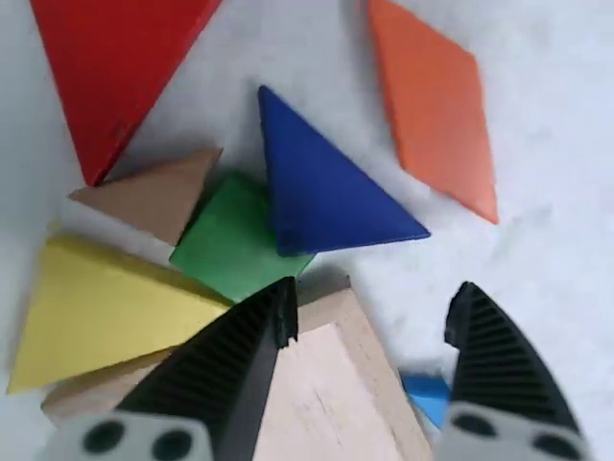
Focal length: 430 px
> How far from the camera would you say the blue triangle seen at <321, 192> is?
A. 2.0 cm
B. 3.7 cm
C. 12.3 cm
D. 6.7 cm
C
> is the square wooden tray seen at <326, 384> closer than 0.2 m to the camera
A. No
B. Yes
B
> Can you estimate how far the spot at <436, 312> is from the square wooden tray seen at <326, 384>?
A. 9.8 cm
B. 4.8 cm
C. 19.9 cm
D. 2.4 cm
B
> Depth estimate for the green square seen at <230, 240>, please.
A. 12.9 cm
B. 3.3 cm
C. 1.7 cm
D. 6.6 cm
A
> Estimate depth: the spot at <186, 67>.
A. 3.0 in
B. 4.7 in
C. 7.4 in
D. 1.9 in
B
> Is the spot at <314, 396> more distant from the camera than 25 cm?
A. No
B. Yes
A
